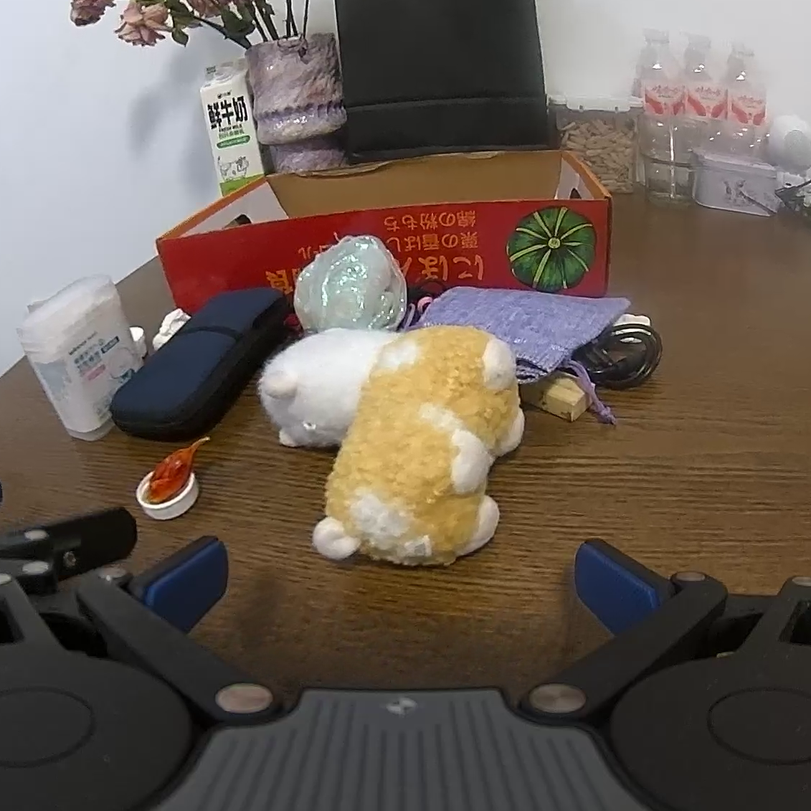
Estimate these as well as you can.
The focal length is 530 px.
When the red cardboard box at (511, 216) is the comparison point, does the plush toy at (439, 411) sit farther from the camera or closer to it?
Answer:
closer
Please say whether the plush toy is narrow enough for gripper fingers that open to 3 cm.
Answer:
no
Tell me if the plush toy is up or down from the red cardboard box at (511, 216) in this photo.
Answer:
down
